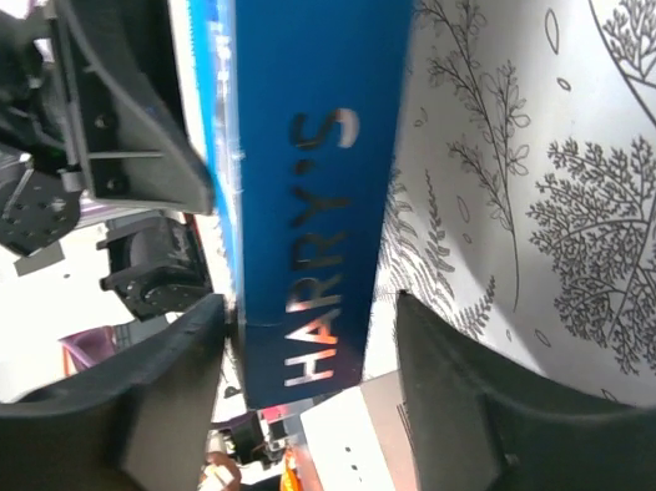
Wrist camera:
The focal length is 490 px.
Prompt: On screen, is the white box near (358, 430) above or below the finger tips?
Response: below

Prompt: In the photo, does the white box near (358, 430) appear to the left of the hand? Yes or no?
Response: no

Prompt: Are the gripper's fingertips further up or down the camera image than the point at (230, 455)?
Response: up

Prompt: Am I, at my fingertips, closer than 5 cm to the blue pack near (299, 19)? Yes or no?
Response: no

